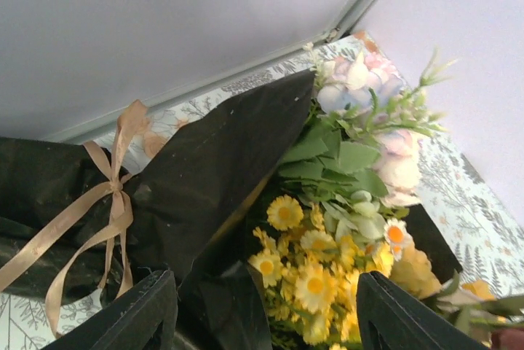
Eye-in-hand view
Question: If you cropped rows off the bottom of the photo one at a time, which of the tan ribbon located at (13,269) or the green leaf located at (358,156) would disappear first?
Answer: The tan ribbon

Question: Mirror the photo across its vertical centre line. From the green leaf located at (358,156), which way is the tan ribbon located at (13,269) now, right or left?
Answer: Right

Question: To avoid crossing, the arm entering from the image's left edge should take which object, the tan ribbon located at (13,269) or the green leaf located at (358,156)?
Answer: The tan ribbon

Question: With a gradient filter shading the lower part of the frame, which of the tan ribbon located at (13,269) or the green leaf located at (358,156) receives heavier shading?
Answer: The tan ribbon

